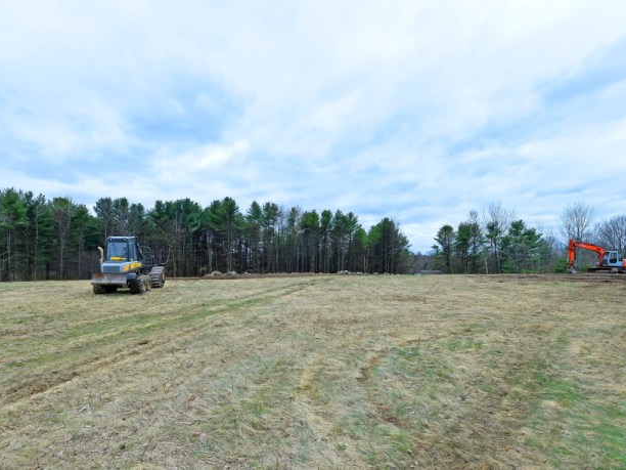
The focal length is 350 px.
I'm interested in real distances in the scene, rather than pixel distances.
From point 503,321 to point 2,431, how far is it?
10.2 metres

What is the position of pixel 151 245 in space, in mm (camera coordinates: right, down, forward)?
(-22663, 1472, 48812)

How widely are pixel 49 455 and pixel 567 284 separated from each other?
78.3 feet

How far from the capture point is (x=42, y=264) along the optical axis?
4338cm

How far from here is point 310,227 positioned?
58.6 meters

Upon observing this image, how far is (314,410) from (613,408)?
357cm

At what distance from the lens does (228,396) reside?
4.43 m

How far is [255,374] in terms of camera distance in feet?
17.3

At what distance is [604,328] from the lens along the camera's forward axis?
340 inches

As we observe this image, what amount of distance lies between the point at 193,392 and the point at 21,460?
1827mm

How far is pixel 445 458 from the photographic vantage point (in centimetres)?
333

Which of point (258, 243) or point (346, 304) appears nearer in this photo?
point (346, 304)

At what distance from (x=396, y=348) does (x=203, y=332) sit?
4.21 m

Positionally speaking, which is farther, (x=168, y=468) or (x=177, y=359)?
(x=177, y=359)

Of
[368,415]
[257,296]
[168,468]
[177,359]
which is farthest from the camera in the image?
[257,296]

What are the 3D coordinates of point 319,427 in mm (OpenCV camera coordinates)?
(65, 2039, 3756)

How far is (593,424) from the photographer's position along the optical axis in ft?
13.0

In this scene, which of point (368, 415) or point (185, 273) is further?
point (185, 273)

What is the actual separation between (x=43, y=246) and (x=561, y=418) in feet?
174

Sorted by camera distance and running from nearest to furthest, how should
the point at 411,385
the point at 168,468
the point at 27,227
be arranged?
the point at 168,468 → the point at 411,385 → the point at 27,227

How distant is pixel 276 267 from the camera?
57.8m

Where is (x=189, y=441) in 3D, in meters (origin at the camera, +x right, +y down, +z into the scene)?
(-1.19, 2.00, 3.37)

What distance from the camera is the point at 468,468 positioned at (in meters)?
3.18
